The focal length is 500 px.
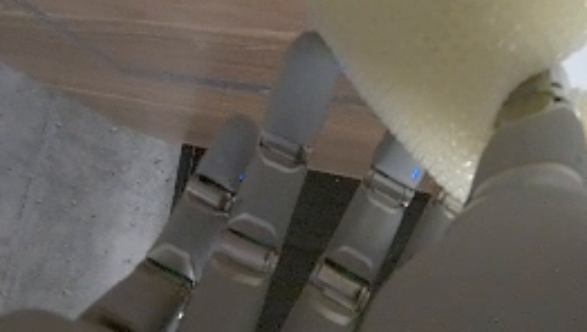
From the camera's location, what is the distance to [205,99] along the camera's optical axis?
51.6 centimetres

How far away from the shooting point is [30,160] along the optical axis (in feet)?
2.20

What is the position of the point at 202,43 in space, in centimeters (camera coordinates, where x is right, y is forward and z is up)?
(-6.2, 37.3, 7.4)

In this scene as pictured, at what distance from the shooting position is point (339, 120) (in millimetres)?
444

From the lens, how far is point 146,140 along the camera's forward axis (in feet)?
2.77

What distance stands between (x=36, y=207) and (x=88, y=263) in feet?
0.39

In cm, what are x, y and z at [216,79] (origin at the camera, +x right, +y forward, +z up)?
(-6.3, 44.1, 6.2)

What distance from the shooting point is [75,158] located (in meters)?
0.73

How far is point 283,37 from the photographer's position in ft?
1.05

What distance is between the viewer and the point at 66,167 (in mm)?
719

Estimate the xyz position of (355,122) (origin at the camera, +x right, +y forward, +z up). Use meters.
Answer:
(0.053, 0.436, 0.031)

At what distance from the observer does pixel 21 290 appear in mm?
674

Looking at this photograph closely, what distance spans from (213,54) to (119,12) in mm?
66

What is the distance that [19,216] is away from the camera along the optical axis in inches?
26.17
